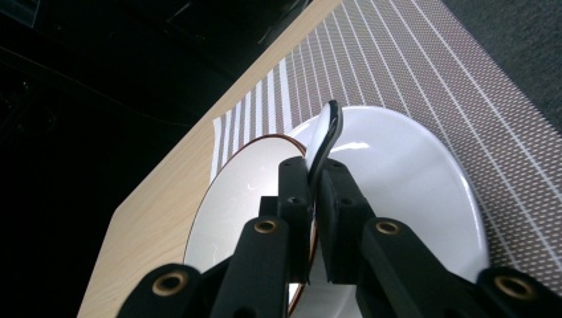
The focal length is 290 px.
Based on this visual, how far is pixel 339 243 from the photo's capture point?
0.07m

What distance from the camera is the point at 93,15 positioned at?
1.30 metres

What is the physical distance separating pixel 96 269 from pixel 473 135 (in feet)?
2.46

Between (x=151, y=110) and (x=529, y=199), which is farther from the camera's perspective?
(x=151, y=110)

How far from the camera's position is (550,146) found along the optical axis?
122 mm

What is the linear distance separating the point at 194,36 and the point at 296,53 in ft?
4.40

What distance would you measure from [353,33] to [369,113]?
11.5 centimetres

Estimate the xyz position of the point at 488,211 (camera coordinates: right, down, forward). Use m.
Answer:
(0.094, 0.024, 0.129)

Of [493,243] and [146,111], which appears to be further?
[146,111]

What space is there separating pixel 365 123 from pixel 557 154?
95 mm

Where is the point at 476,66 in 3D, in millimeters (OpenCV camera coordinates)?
(111, -52, 161)

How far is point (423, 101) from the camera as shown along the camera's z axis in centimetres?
17.8

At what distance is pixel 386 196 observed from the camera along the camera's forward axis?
0.547 feet

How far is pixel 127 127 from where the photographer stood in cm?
149.9

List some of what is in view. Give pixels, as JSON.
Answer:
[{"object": "spoon", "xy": [325, 135]}]

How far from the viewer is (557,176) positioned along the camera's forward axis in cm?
11.6

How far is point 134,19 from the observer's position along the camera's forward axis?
1.37 meters
